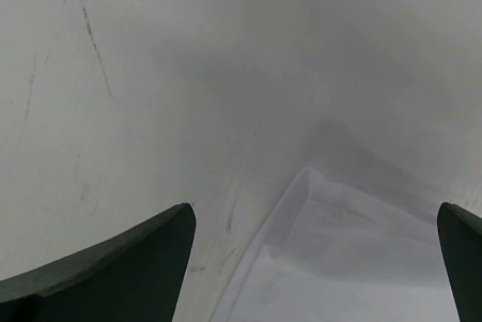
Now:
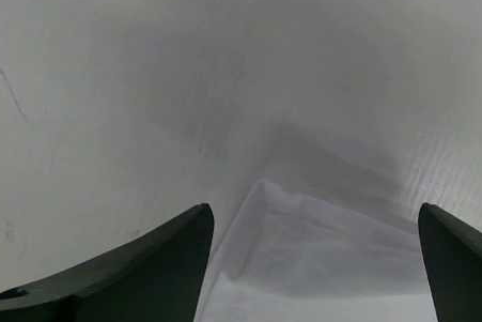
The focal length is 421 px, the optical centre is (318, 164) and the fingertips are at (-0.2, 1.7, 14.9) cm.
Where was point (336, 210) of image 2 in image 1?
[370, 200]
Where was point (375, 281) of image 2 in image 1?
[403, 271]
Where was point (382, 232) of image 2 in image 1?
[412, 225]
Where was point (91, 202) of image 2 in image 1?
[154, 173]
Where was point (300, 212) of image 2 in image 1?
[338, 200]
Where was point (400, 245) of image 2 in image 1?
[427, 239]
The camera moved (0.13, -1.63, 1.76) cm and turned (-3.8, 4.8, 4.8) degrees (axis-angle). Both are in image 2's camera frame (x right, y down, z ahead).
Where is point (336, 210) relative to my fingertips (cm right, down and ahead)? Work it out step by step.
Same point in image 1: (370, 200)
Lens distortion: small
With the camera's turn undone = (370, 200) rotated by (3.8, -4.8, -4.8) degrees = (336, 169)
Parallax in y = 169 - 210 = -41 px
Pixels from centre = 169 - 164 = 5 px
Depth = (focal length * move down - pixels from centre * move ahead) / parallax = (421 * (-1.63) - 5 * 1.76) / (-41) = (-686.23 - 8.8) / (-41) = -695.03 / (-41) = 17.0 cm
Right of the camera = (x - centre x) * depth / focal length = (336 - 318) * 17.0 / 421 = 0.7 cm
Down from the camera = (y - centre y) * depth / focal length = (210 - 164) * 17.0 / 421 = 1.9 cm
Offset = (right, down, depth) - fingertips = (0.7, 1.9, 17.0) - (-0.2, 1.7, 14.9) = (0.9, 0.2, 2.1) cm
Would closing now pinch that exact spot? maybe
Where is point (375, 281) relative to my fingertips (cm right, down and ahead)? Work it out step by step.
Same point in image 1: (403, 271)
Lens distortion: small
With the camera's turn undone = (403, 271) rotated by (3.8, -4.8, -4.8) degrees = (373, 235)
Parallax in y = 235 - 281 = -46 px
Pixels from centre = 235 - 164 = 71 px
Depth = (focal length * move down - pixels from centre * move ahead) / parallax = (421 * (-1.63) - 71 * 1.76) / (-46) = (-686.23 - 124.96) / (-46) = -811.19 / (-46) = 17.6 cm
Right of the camera = (x - centre x) * depth / focal length = (375 - 318) * 17.6 / 421 = 2.4 cm
Down from the camera = (y - centre y) * depth / focal length = (281 - 164) * 17.6 / 421 = 4.9 cm
Offset = (right, down, depth) - fingertips = (2.4, 4.9, 17.6) - (-0.2, 1.7, 14.9) = (2.6, 3.2, 2.7) cm
Would closing now pinch that exact spot? no
